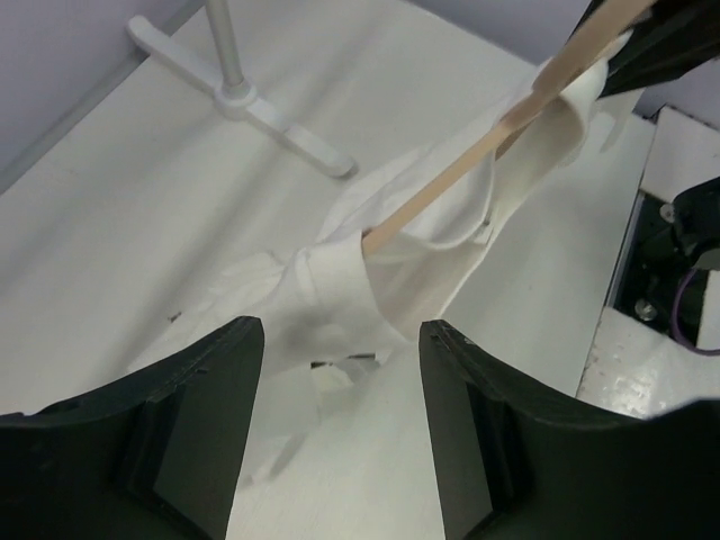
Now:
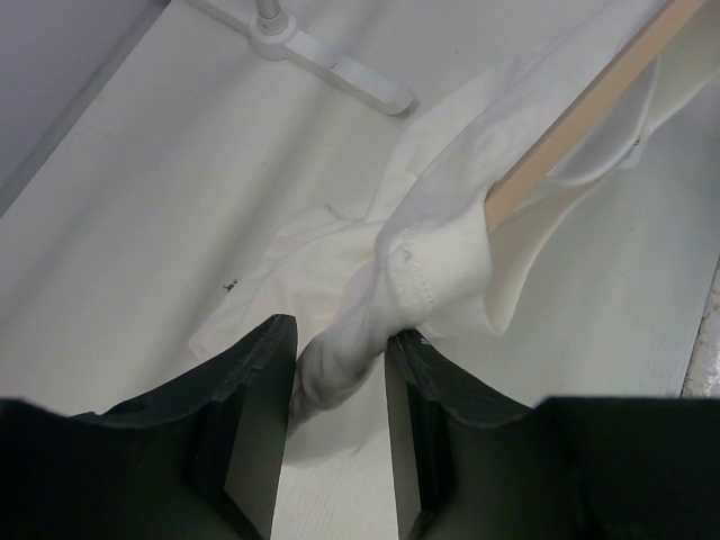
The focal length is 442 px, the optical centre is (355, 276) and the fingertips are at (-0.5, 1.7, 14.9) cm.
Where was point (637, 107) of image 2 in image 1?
[483, 196]
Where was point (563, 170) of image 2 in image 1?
[434, 236]
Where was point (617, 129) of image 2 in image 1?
[472, 211]
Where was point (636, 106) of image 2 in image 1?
[483, 195]
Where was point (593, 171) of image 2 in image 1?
[455, 240]
